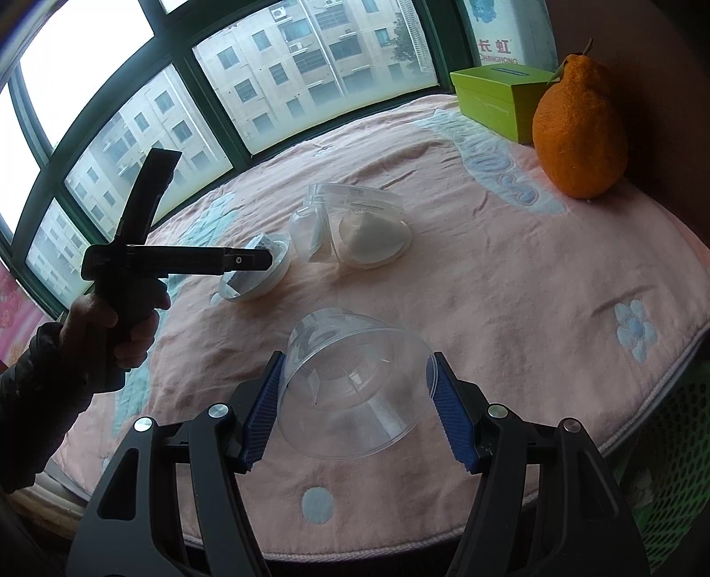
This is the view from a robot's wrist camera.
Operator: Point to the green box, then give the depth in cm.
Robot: (502, 98), 26.0 cm
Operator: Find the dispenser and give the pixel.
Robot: Not in this picture
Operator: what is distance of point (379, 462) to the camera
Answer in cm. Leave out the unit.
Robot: 12.9
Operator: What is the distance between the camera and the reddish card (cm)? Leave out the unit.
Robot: Not found
